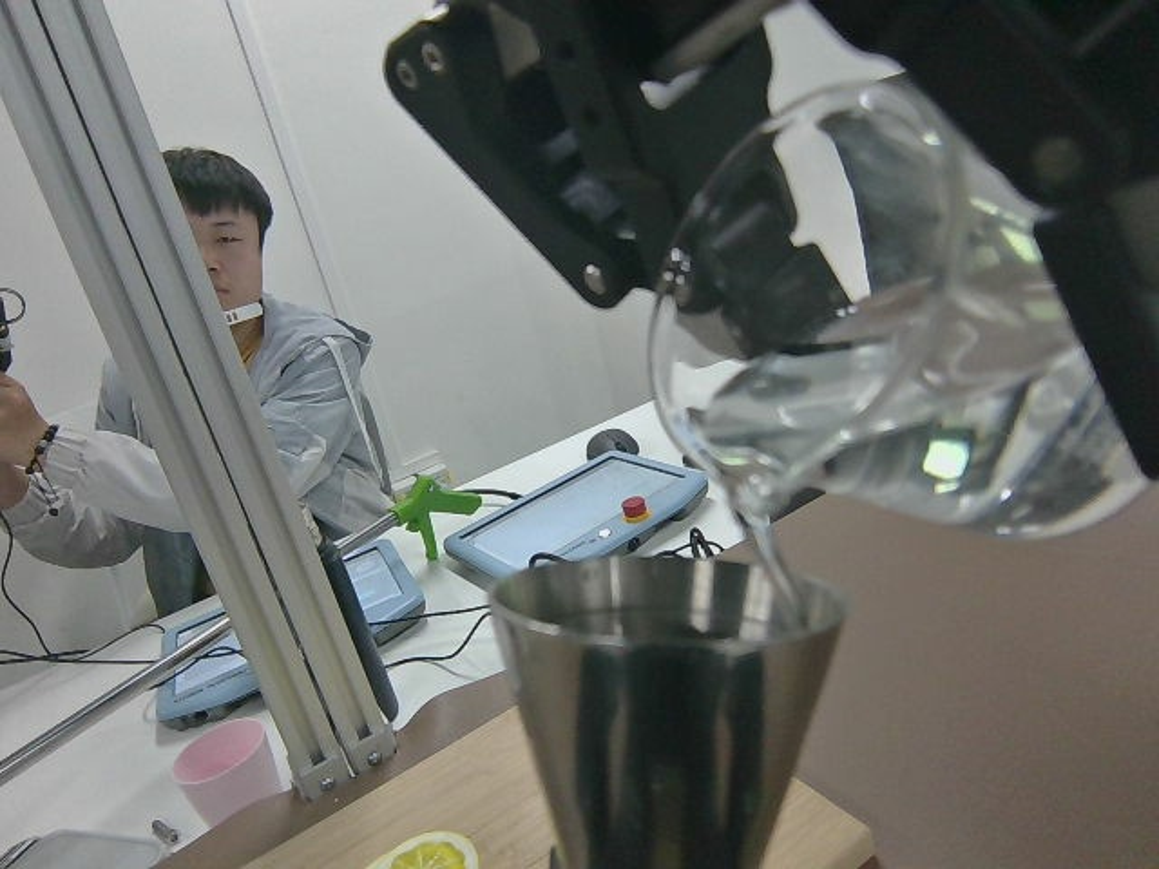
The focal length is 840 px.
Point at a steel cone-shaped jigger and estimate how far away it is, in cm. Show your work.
Pixel: (670, 723)
Endpoints: (520, 712), (814, 712)
Apparent size = 814 - 520 = 294 px
Real size: about 3.9 cm
Distance from the camera = focal length * real size / apparent size = 840 * 3.9 / 294 = 11.1 cm
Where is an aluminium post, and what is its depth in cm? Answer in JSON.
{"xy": [181, 415], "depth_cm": 48.1}
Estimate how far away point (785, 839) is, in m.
0.421
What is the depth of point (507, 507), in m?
1.136
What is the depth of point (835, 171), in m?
0.120
